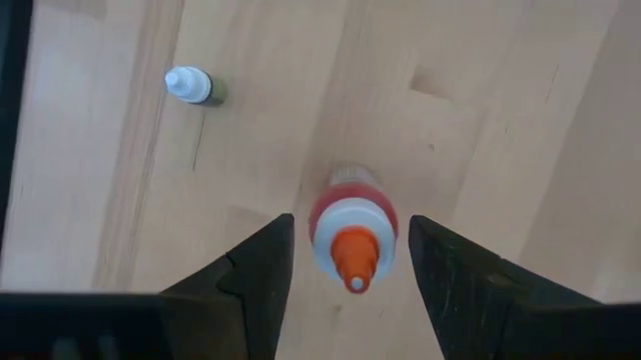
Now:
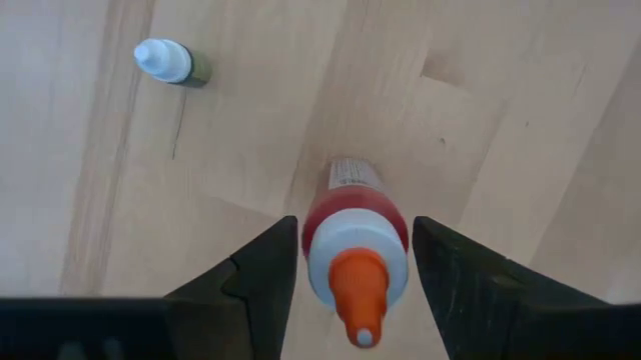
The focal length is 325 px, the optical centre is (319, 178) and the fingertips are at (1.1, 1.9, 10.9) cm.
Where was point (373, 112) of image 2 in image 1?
[368, 123]
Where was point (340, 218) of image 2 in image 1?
[340, 205]
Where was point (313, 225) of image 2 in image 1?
[316, 216]
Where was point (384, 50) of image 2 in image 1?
[376, 70]
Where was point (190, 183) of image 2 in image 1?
[209, 192]
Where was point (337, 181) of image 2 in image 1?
[337, 180]
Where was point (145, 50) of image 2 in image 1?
[174, 77]
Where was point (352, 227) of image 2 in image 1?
[346, 211]
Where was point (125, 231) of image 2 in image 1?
[150, 237]
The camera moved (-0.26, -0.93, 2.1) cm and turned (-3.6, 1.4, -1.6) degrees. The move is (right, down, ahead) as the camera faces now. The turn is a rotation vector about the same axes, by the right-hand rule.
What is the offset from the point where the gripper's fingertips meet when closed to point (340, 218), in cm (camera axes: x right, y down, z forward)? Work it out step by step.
In image 1: (340, 205)
Lens distortion: small
Corrected for the turn = (340, 205) rotated by (3.6, -1.4, 1.6) degrees = (332, 185)
Parallax in y = 185 - 218 = -33 px
Pixels from centre = 185 - 178 = 7 px
Depth = (focal length * move down - pixels from centre * move ahead) / parallax = (325 * (-0.93) - 7 * 2.1) / (-33) = (-302.25 - 14.7) / (-33) = -316.95 / (-33) = 9.6 cm
Right of the camera = (x - centre x) * depth / focal length = (340 - 319) * 9.6 / 325 = 0.6 cm
Down from the camera = (y - centre y) * depth / focal length = (218 - 178) * 9.6 / 325 = 1.2 cm
Offset = (right, down, depth) - fingertips = (0.6, 1.2, 9.6) - (1.1, 1.9, 10.9) = (-0.5, -0.7, -1.3) cm
If I closed now, would that point be between the fingertips? maybe
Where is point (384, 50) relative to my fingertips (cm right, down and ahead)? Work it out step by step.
In image 1: (376, 70)
Lens distortion: small
Corrected for the turn = (376, 70) rotated by (3.6, -1.4, 1.6) degrees = (372, 49)
Parallax in x = 372 - 384 = -12 px
Pixels from centre = 372 - 319 = 53 px
Depth = (focal length * move right - pixels from centre * move ahead) / parallax = (325 * (-0.26) - 53 * 2.1) / (-12) = (-84.5 - 111.3) / (-12) = -195.8 / (-12) = 16.3 cm
Right of the camera = (x - centre x) * depth / focal length = (384 - 319) * 16.3 / 325 = 3.3 cm
Down from the camera = (y - centre y) * depth / focal length = (50 - 178) * 16.3 / 325 = -6.4 cm
Offset = (right, down, depth) - fingertips = (3.3, -6.4, 16.3) - (1.1, 1.9, 10.9) = (2.2, -8.3, 5.4) cm
If I closed now, would that point be between the fingertips? no
